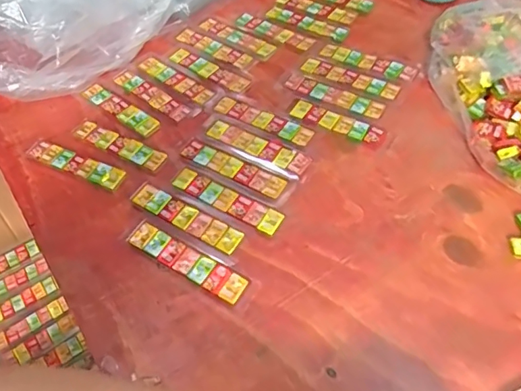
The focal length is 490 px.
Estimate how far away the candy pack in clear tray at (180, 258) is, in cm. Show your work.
Edge pixels: (134, 229), (242, 295)
Actual span ≈ 11.5 cm
Span in the image = sqrt((242 - 134)^2 + (295 - 229)^2) = 127 px
Distance = focal length * actual span / span in the image = 490 * 11.5 / 127 = 44.4 cm
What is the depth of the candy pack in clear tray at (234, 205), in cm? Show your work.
Edge pixels: (177, 174), (279, 227)
Actual span ≈ 11.4 cm
Span in the image = sqrt((279 - 177)^2 + (227 - 174)^2) = 115 px
Distance = focal length * actual span / span in the image = 490 * 11.4 / 115 = 48.6 cm
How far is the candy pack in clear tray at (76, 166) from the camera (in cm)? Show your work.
Edge pixels: (32, 146), (121, 183)
Actual span ≈ 10.5 cm
Span in the image = sqrt((121 - 32)^2 + (183 - 146)^2) = 96 px
Distance = focal length * actual span / span in the image = 490 * 10.5 / 96 = 53.6 cm
